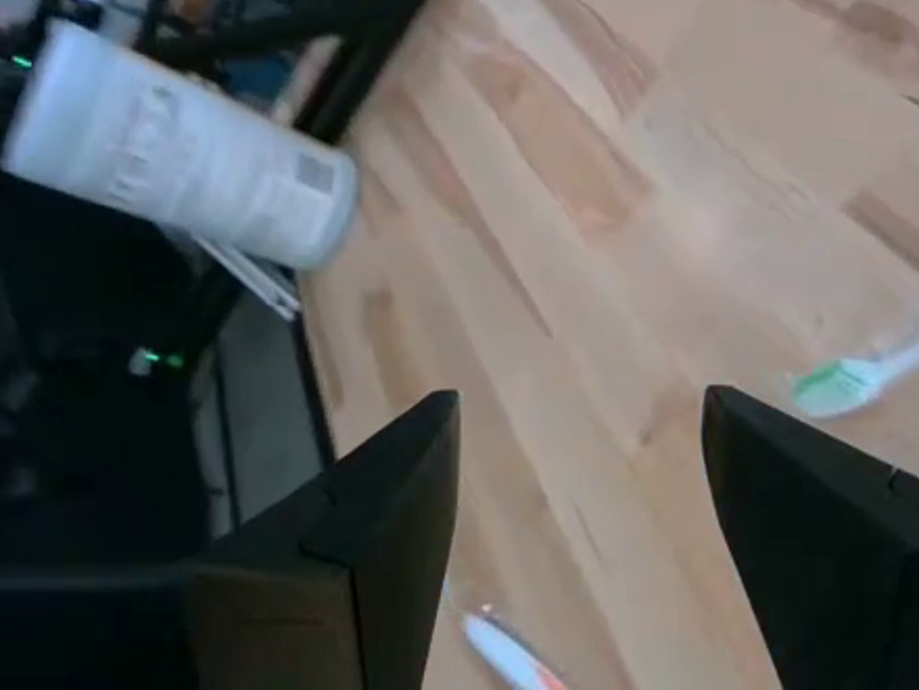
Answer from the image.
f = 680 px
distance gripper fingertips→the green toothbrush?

15.8 centimeters

